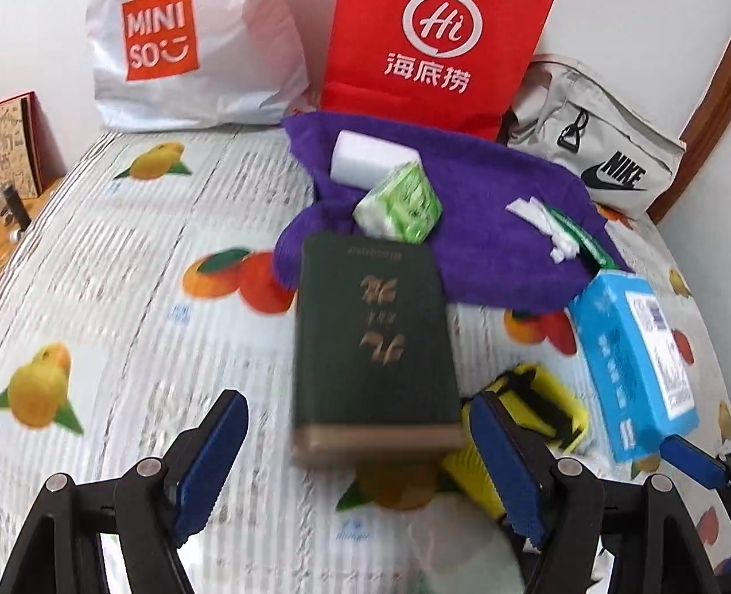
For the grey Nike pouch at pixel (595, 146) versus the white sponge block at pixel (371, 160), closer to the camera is the white sponge block.
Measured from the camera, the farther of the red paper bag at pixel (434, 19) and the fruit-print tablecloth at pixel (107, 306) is the red paper bag.
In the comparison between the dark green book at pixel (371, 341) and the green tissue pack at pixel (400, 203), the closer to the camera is the dark green book.
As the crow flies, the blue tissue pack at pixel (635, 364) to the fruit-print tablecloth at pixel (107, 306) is 39.2 centimeters.
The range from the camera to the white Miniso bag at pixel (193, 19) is 20.6 centimeters.
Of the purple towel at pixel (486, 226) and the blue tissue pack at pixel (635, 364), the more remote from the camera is the purple towel.
